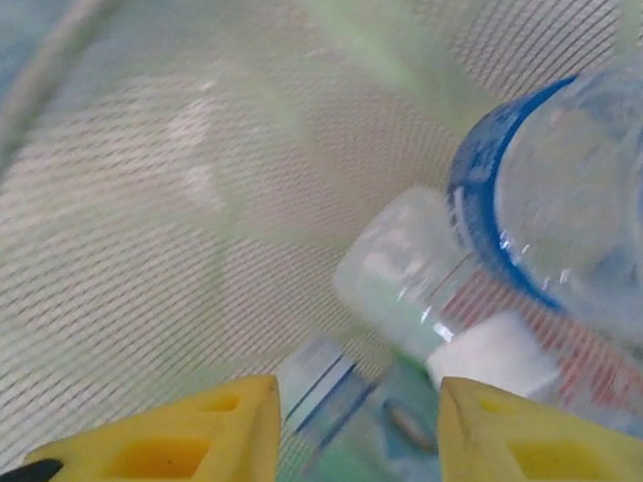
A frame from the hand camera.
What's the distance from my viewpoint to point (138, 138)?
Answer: 132 mm
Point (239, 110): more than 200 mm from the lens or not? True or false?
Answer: false
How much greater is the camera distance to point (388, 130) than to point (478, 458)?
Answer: 104 mm
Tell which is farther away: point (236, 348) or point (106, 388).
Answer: point (236, 348)
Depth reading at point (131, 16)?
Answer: 113 mm
